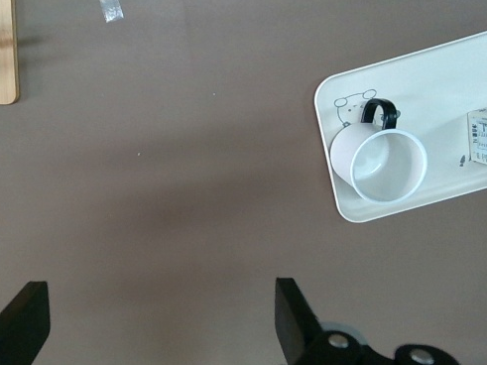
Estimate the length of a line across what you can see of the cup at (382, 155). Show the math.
True size ~ 11.0 cm
Edges: (351, 125), (417, 188)
Apparent size = sqrt((417 - 351)**2 + (188 - 125)**2) = 91 px
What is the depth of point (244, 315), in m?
0.59
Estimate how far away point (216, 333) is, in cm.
59.3
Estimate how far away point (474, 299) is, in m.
0.59
